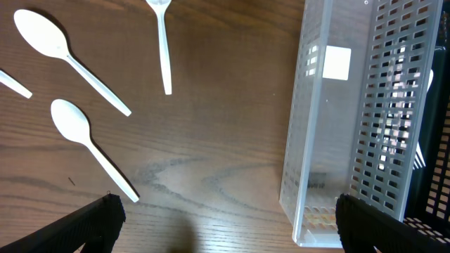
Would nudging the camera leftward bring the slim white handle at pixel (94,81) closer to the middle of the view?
Yes
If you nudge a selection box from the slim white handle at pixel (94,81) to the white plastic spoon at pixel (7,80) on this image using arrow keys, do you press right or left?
Left
